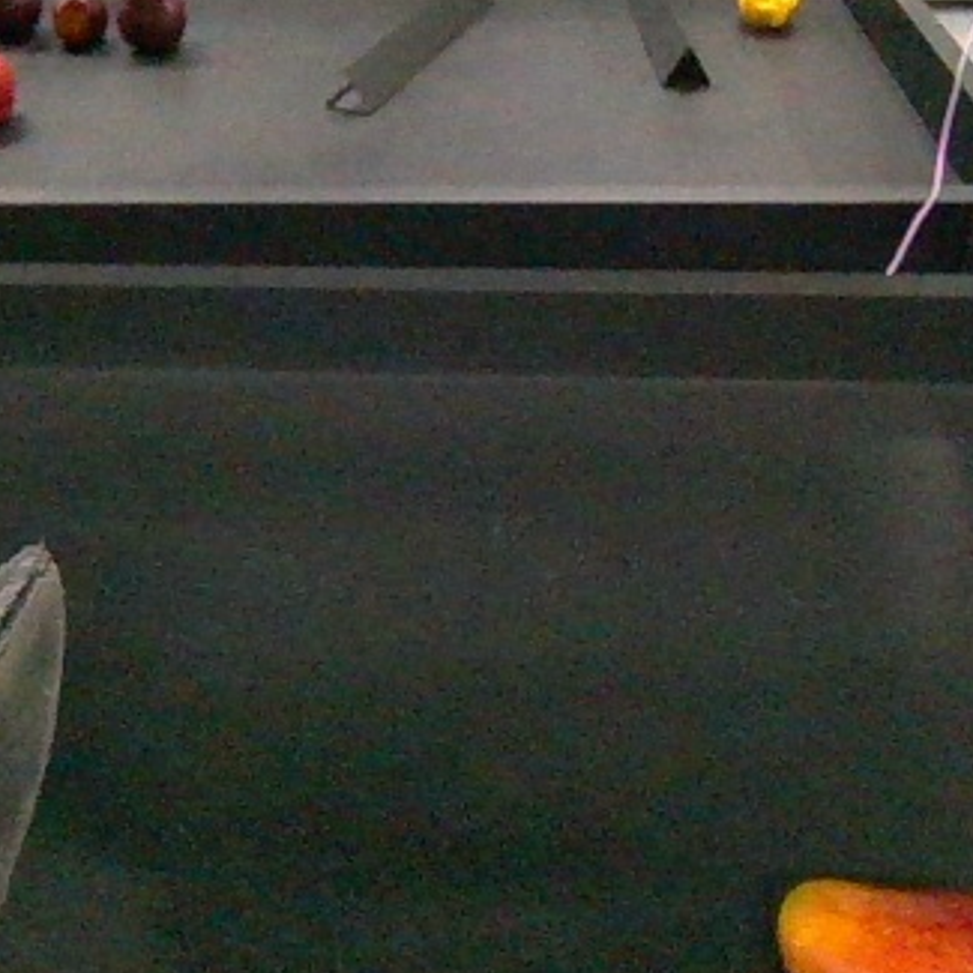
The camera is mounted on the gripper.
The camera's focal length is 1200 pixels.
1. is the oblong orange-yellow fruit at column 947, row 965 left of the jaws
no
2. If the gripper moves 0.12 metres in the direction it points, is it still short of the oblong orange-yellow fruit at column 947, row 965, or not?
yes
